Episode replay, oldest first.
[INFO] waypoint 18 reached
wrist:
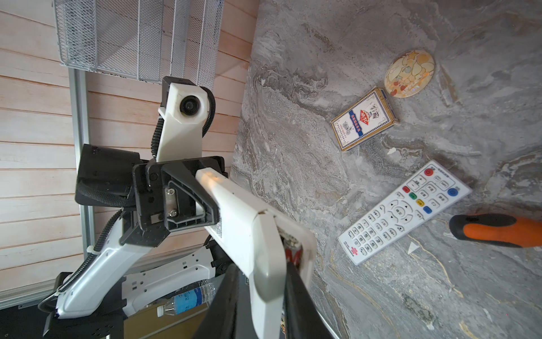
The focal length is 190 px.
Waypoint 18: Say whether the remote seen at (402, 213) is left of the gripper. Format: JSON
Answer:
{"result": false}
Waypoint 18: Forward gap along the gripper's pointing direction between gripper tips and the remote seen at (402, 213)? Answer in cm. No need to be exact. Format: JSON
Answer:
{"result_cm": 14}
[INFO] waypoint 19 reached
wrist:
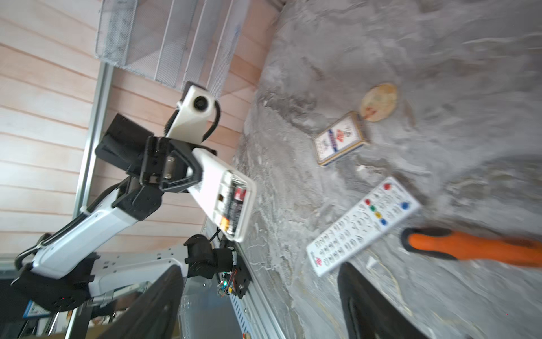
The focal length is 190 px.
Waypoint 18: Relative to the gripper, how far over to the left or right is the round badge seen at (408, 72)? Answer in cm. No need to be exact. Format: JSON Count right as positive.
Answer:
{"right_cm": 21}
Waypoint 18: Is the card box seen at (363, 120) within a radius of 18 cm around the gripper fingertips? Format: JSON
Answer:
{"result": false}
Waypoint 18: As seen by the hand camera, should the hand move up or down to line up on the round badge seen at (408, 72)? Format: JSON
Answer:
{"result": "up"}
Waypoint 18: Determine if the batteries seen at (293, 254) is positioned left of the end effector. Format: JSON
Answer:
{"result": false}
